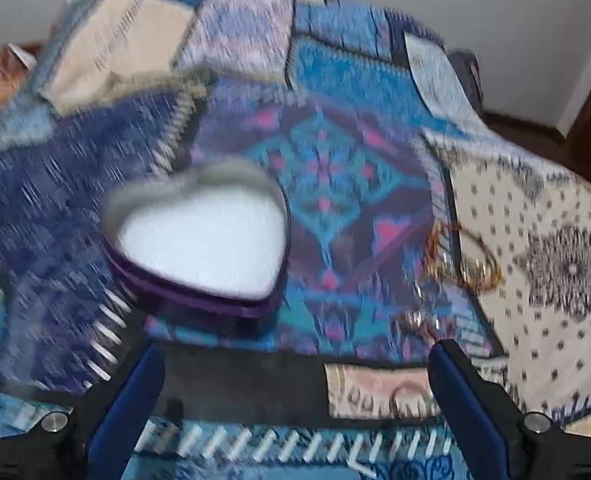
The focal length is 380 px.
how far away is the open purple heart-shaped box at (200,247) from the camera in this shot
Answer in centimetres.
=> 18.0 centimeters
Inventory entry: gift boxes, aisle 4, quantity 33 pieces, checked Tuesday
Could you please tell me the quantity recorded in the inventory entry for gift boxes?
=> 33 pieces
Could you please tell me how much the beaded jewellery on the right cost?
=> Sorry, the photo can't show its price.
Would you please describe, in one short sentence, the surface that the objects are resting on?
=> They are resting on a patchwork cloth with many different patterns.
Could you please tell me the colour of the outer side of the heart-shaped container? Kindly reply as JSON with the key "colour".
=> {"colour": "purple"}
